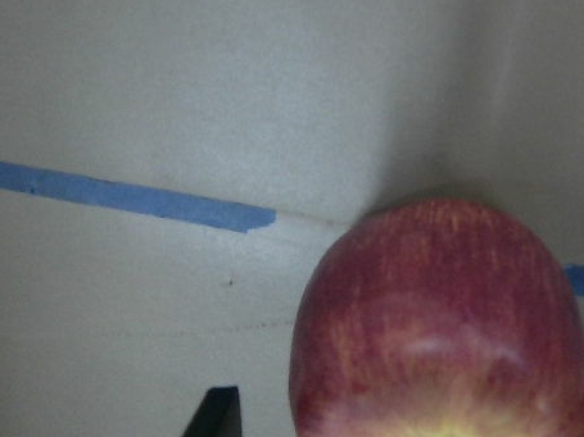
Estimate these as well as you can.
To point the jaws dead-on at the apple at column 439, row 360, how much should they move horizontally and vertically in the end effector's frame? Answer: right by 1 mm, up by 26 mm
